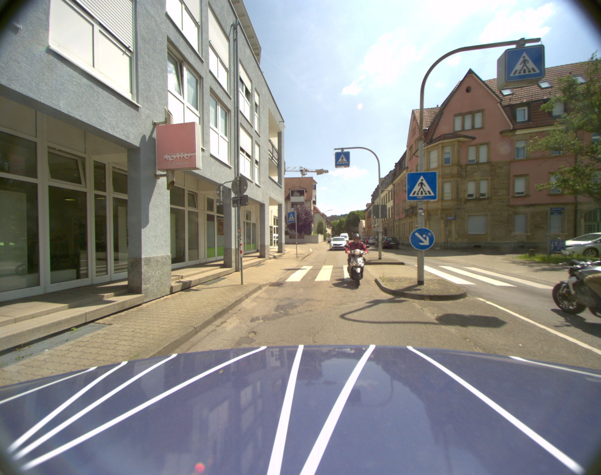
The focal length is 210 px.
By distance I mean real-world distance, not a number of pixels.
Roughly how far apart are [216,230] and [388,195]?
38314 mm

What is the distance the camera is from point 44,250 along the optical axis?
5119 millimetres

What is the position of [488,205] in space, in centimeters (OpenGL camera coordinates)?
(1761, 322, -1991)

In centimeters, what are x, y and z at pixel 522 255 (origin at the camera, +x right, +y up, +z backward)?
(1235, -87, -1178)

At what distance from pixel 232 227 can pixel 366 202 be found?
247 feet

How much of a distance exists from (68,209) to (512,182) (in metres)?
32.2

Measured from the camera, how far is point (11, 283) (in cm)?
408

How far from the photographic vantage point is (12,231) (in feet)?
13.5

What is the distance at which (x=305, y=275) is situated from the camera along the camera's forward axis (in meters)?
9.05

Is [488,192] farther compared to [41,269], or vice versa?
[488,192]

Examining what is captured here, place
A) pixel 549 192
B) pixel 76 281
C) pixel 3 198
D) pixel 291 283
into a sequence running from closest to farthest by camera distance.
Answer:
pixel 3 198, pixel 76 281, pixel 291 283, pixel 549 192

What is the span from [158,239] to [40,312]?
7.03ft

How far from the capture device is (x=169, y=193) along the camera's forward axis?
4909 mm

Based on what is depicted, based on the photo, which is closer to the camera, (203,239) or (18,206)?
(18,206)

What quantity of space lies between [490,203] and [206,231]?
80.5ft

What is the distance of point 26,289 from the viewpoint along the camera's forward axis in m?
4.08

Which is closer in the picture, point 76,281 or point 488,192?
point 76,281

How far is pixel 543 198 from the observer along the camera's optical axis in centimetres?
1870

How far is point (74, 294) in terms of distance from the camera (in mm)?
4650

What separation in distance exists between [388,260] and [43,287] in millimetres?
11377

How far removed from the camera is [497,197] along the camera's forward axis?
19.7 metres

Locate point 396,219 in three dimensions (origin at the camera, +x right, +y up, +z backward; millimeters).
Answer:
(15742, 3270, -34905)

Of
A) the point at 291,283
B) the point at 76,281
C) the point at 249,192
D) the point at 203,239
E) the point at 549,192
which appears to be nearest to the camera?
the point at 76,281
